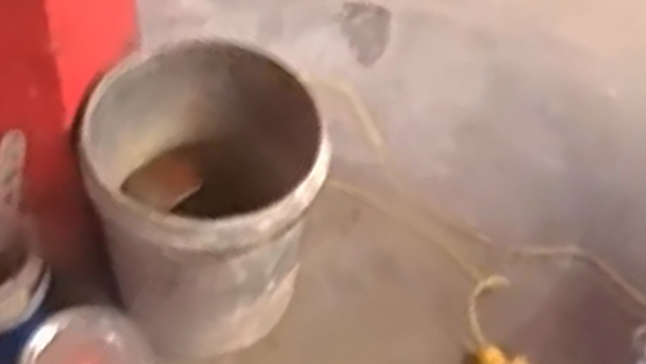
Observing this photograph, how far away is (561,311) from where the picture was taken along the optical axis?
166.1 cm

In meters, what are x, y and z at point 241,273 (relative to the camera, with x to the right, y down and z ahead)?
(-0.102, 0.113, 1.420)

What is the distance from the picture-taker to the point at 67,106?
1.396 m

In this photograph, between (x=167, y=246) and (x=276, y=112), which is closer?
(x=167, y=246)

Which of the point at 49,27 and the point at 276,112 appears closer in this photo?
the point at 49,27

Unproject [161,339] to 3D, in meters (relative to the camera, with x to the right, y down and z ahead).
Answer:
(-0.202, 0.197, 1.427)

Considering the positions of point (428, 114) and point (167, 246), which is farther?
point (428, 114)

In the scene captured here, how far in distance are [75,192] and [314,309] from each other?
0.401 metres

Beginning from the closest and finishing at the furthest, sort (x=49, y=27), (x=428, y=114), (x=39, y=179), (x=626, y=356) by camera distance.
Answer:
(x=49, y=27)
(x=39, y=179)
(x=626, y=356)
(x=428, y=114)

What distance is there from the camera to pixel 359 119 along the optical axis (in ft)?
5.945

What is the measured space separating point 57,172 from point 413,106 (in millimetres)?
638

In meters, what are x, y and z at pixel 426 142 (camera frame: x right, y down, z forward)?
(0.165, -0.062, 1.818)

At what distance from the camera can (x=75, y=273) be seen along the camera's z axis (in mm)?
1522

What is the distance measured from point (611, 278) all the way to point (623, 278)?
0.017m

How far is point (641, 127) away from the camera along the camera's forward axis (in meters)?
1.868

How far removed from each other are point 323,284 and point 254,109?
0.988 feet

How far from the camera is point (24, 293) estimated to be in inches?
58.88

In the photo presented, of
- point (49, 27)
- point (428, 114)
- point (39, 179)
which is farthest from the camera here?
point (428, 114)

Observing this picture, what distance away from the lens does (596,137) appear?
1.845m

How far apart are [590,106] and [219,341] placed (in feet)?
2.501

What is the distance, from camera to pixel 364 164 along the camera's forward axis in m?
1.776

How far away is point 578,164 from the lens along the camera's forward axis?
181.5cm

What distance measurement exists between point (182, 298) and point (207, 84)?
1.030 feet
